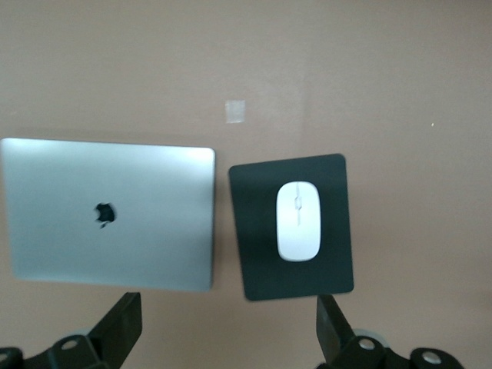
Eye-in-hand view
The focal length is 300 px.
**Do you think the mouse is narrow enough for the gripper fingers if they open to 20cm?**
yep

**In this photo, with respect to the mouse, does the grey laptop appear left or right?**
left

